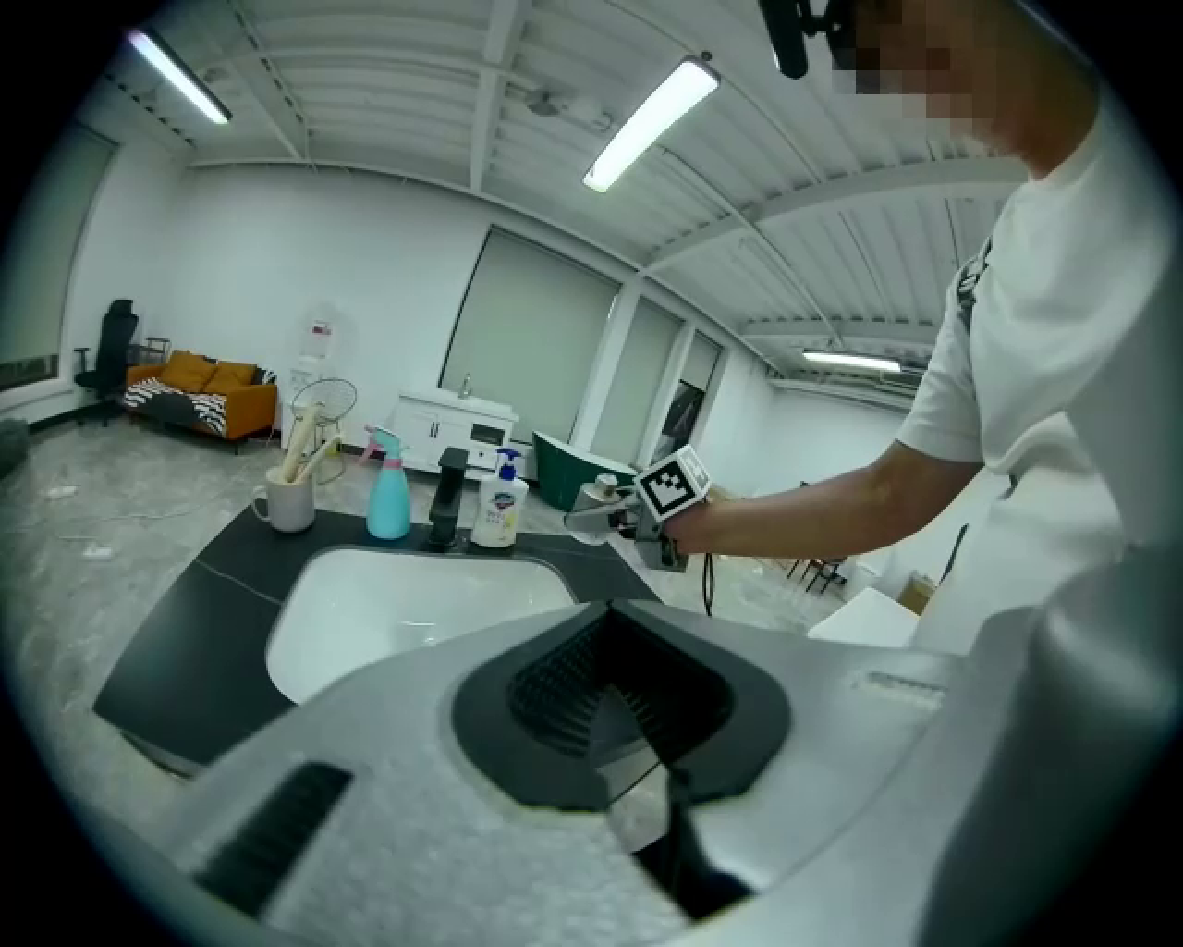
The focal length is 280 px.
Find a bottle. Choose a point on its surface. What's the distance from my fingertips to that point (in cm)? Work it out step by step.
Where the fingertips would meet: pixel (617, 597), depth ≈ 11.0 cm
Bottle: pixel (503, 491), depth ≈ 50.4 cm
Forward = object depth - fingertip depth = 50.4 - 11.0 = 39.4 cm
Right of the fingertips ≈ -18.4 cm
Down from the fingertips ≈ -1.2 cm
Distance = √(forward² + right² + down²) = √(39.4² + (-18.4)² + (-1.2)²) = 43.5 cm
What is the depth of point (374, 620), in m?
0.29
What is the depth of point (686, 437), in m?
4.28
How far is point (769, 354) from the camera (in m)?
3.84
